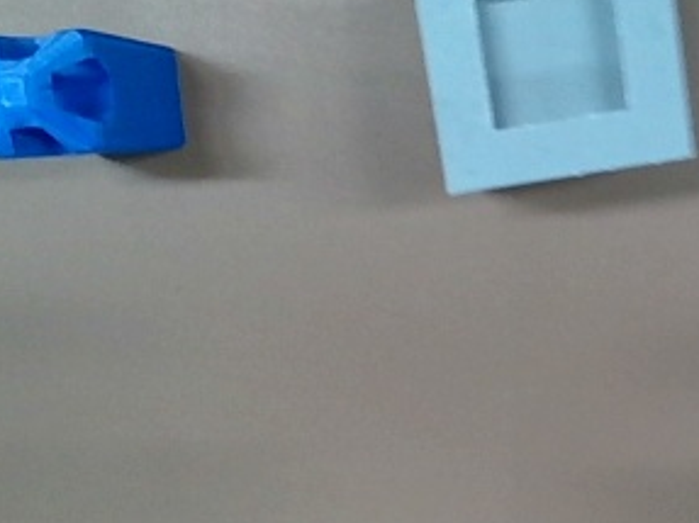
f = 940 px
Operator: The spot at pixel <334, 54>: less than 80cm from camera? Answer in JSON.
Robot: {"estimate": true}
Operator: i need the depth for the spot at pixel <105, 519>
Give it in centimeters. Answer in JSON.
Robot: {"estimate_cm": 48.3}
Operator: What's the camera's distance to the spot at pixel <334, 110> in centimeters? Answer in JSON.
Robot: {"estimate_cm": 43.1}
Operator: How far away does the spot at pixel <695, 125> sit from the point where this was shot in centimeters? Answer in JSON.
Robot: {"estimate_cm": 39.5}
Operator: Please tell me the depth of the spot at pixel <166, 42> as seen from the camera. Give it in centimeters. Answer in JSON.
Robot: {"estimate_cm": 44.5}
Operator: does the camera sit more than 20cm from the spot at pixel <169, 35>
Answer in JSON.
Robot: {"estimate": true}
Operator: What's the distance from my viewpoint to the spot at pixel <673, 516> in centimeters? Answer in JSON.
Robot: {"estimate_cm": 41.8}
